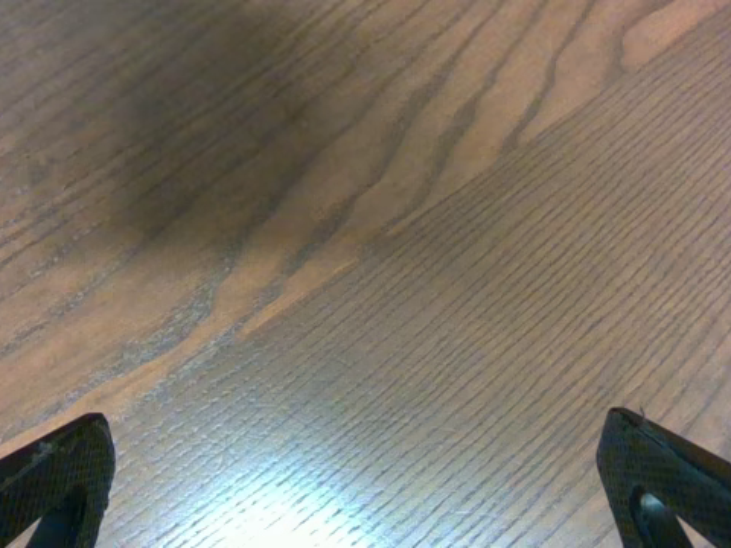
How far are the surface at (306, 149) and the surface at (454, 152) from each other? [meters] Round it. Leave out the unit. 0.07
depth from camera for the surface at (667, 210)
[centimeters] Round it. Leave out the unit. 24
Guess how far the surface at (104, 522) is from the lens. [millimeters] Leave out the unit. 188
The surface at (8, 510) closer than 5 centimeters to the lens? No.
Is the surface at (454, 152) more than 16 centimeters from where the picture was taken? Yes.
